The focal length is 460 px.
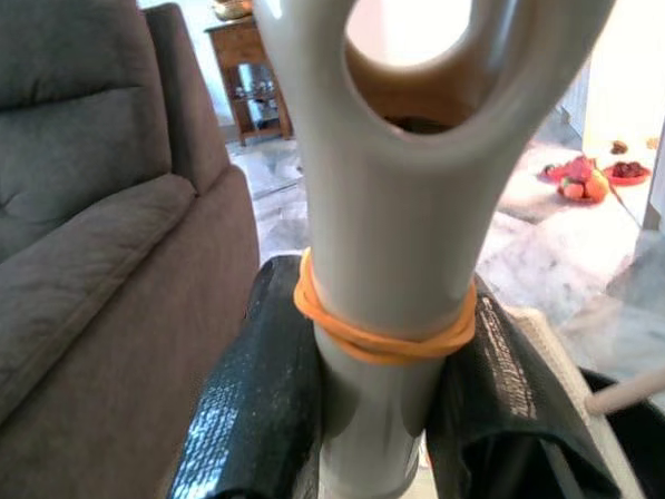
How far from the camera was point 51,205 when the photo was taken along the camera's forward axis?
914mm

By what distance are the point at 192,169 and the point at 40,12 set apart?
1.263 ft

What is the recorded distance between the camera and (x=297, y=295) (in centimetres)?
6.5

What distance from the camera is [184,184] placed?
3.202 feet

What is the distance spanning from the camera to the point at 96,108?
0.884 m

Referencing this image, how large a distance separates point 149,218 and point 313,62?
867 millimetres

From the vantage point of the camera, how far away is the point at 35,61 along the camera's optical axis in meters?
0.851

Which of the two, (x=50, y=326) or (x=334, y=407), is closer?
(x=334, y=407)

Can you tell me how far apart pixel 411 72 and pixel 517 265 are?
143.0 centimetres

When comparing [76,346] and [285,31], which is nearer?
[285,31]

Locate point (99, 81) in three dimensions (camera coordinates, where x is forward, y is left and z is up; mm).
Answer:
(877, 449, 324)

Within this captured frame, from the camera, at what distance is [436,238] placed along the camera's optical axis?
0.076 meters

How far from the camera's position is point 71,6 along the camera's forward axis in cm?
83.9

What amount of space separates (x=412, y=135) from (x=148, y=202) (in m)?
0.890

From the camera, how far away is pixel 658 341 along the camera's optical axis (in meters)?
1.048

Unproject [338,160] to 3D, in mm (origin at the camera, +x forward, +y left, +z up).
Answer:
(68, -1, 13)

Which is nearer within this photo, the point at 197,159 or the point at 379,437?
the point at 379,437
